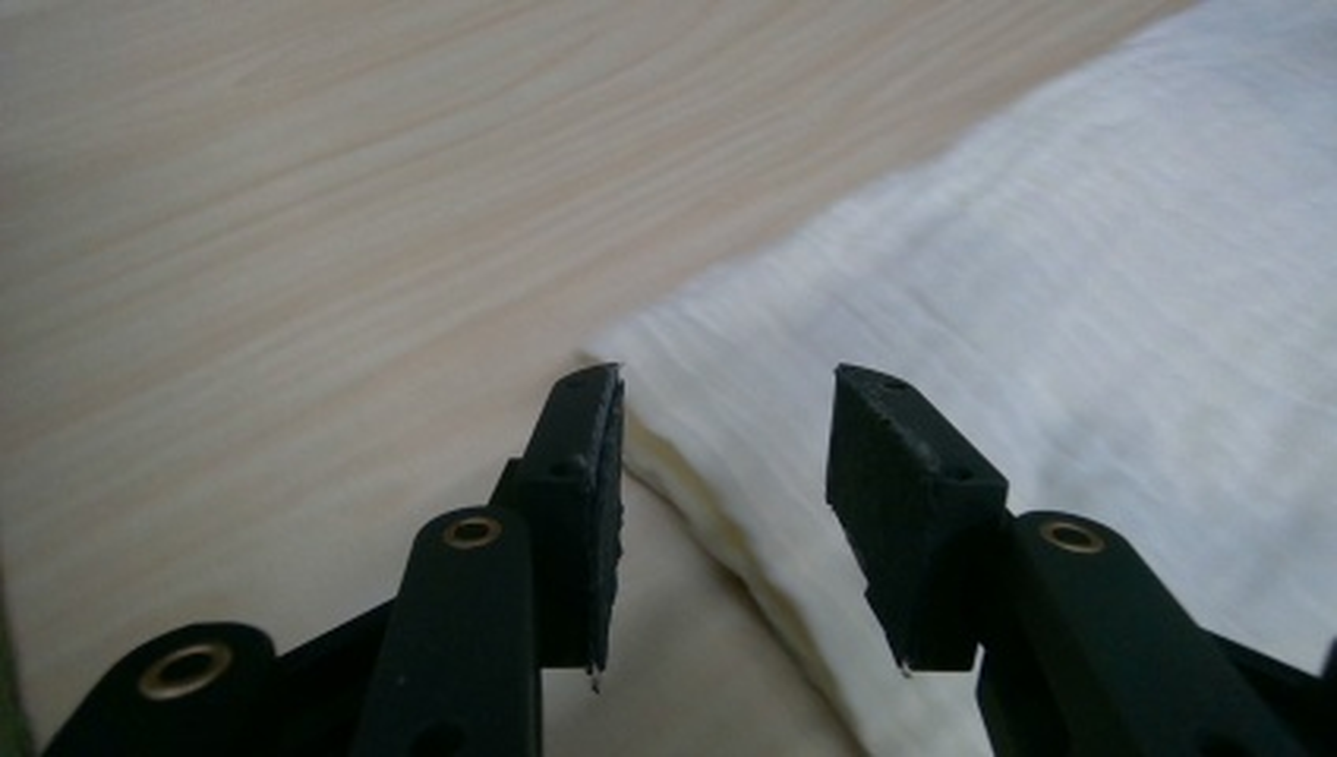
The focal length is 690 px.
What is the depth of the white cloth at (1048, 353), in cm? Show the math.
Actual size ≈ 13.2 cm
Edge pixels: (941, 159), (1193, 614)
Apparent size = √((1193 − 941)² + (614 − 159)²) = 520 px
Distance from the camera = focal length × actual size ÷ apparent size = 690 × 13.2 ÷ 520 = 17.5 cm
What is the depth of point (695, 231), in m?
0.188
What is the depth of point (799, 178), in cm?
19.9
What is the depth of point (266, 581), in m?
0.137
